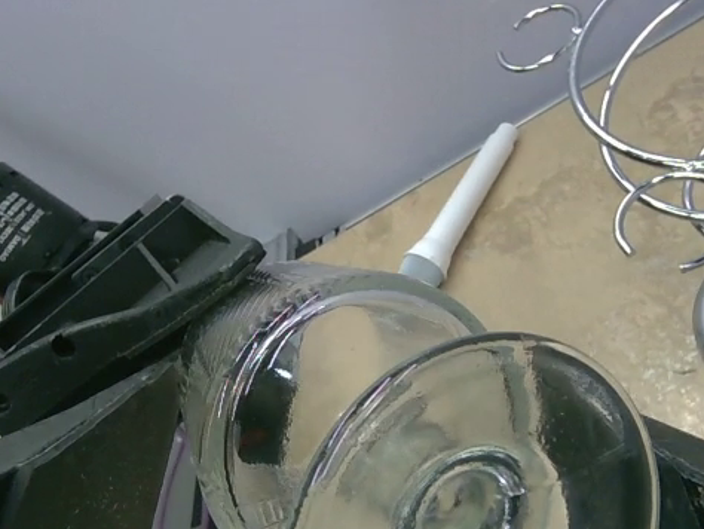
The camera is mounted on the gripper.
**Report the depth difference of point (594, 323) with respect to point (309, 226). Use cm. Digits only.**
-37.5

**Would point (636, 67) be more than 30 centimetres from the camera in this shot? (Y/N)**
Y

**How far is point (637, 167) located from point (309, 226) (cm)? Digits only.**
45.4

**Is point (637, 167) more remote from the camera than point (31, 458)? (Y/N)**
Y

